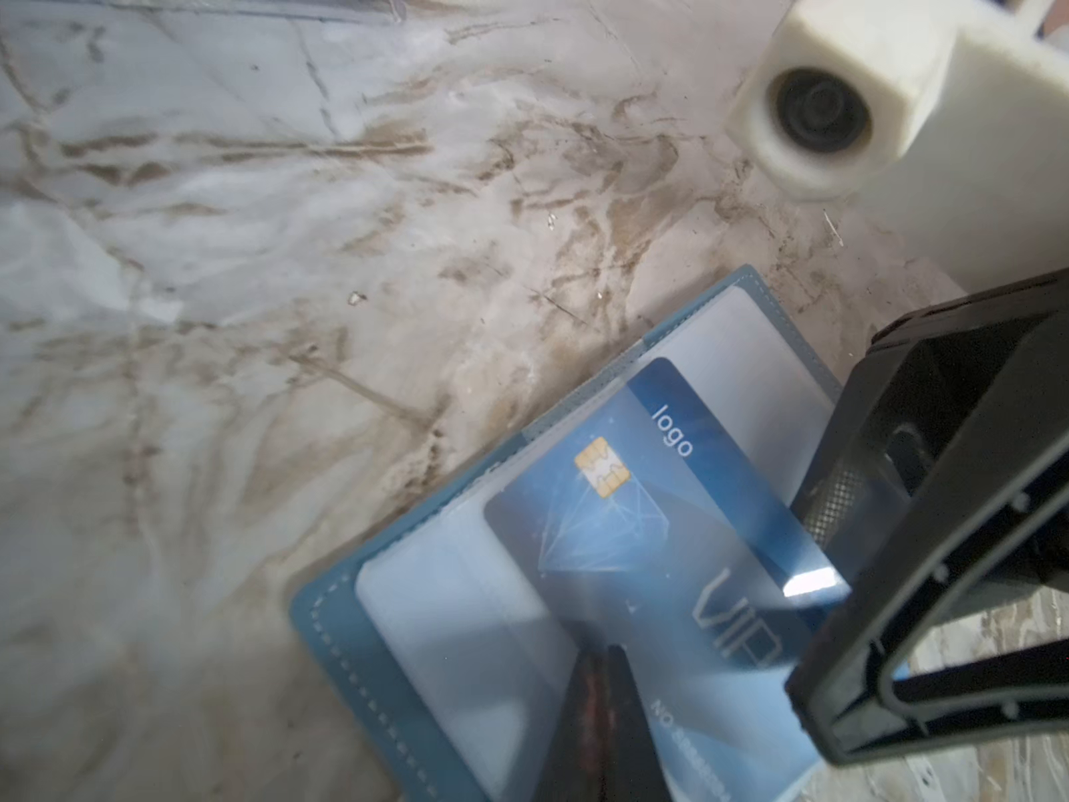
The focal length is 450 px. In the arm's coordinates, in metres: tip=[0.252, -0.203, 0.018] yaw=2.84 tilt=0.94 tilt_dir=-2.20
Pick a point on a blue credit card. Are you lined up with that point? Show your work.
Blue credit card: pixel (661, 527)
Going straight down, the gripper lands at: (574, 678)
Error right in the picture ≈ 0.012 m
Error up in the picture ≈ 0.029 m
Picture right, in the arm's axes = (cos(yaw), sin(yaw)) = (cos(2.84), sin(2.84)) = (-0.955, 0.297)
Picture up, in the arm's axes = (-sin(yaw), cos(yaw)) = (-0.297, -0.955)
Move = error right × picture right + error up × picture up = 0.012 × (-0.955, 0.297) + 0.029 × (-0.297, -0.955) = (-0.020, -0.024) m
Goal = tip + move = (0.252, -0.203) + (-0.020, -0.024) = (0.232, -0.227) m
Distance to move = √((-0.020)² + (-0.024)²) = 0.031 m
Lined up (within 0.02 m)? 0.031 ≥ 0.02, so no
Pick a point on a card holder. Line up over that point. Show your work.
Card holder: pixel (342, 638)
Going straight down, the gripper lands at: (574, 678)
Error right in the picture ≈ -0.049 m
Error up in the picture ≈ 0.009 m
Picture right, in the arm's axes = (cos(yaw), sin(yaw)) = (cos(2.84), sin(2.84)) = (-0.955, 0.297)
Picture up, in the arm's axes = (-sin(yaw), cos(yaw)) = (-0.297, -0.955)
Move = error right × picture right + error up × picture up = -0.049 × (-0.955, 0.297) + 0.009 × (-0.297, -0.955) = (0.044, -0.023) m
Goal = tip + move = (0.252, -0.203) + (0.044, -0.023) = (0.296, -0.226) m
Distance to move = √(0.044² + (-0.023)²) = 0.050 m
Already lined up (within 0.02 m)? 0.050 ≥ 0.02, so no
